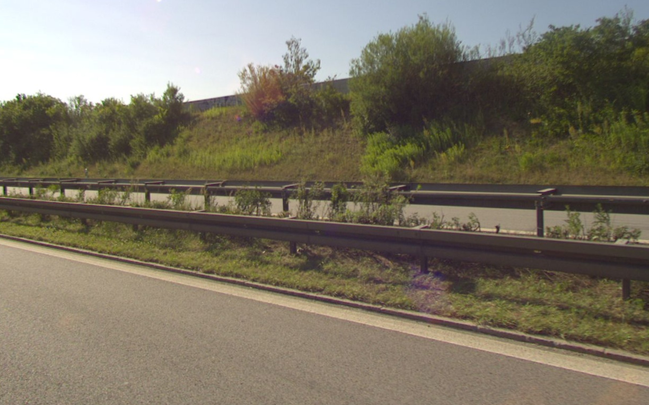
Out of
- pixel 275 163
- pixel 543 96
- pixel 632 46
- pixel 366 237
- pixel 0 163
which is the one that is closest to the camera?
pixel 366 237

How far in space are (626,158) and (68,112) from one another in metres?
52.3

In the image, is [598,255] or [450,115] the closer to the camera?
[598,255]

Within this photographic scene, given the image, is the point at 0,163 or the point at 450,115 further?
the point at 0,163

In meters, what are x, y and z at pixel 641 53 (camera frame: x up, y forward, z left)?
(6.06, 22.81, -13.05)

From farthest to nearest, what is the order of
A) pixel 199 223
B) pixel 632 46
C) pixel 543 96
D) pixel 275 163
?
1. pixel 275 163
2. pixel 632 46
3. pixel 543 96
4. pixel 199 223

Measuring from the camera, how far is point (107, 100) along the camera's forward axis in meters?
50.7

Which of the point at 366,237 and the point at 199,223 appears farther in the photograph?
the point at 199,223

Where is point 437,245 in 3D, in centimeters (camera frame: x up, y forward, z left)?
(-45, 587, -120)

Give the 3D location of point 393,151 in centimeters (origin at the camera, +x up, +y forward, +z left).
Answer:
(249, 2651, -336)

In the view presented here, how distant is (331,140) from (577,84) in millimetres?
12869

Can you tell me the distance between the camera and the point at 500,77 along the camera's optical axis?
28330 millimetres

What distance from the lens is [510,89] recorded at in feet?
86.5

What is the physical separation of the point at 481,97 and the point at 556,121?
4.22 metres

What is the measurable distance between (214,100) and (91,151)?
12322 mm

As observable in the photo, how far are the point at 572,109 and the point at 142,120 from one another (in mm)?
33561

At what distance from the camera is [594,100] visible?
22771 millimetres

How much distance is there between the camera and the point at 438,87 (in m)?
28.0

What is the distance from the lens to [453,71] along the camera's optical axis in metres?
27.7

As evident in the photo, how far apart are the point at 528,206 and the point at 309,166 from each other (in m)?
22.8

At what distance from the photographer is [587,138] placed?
2227 cm

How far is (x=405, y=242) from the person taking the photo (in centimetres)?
611

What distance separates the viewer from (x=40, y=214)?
1149cm
